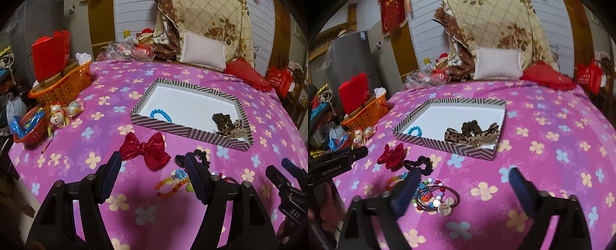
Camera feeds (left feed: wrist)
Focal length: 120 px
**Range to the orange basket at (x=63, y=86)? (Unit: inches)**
Roughly 13.1 in

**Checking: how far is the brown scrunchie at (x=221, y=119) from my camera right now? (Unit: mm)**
Roughly 293 mm

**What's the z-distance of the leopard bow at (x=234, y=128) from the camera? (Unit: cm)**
Roughly 26.9 cm

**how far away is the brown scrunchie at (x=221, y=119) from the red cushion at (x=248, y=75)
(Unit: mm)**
Roughly 675 mm

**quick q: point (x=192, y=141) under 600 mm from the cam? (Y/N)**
Y

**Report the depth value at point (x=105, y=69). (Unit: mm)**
Roughly 604 mm

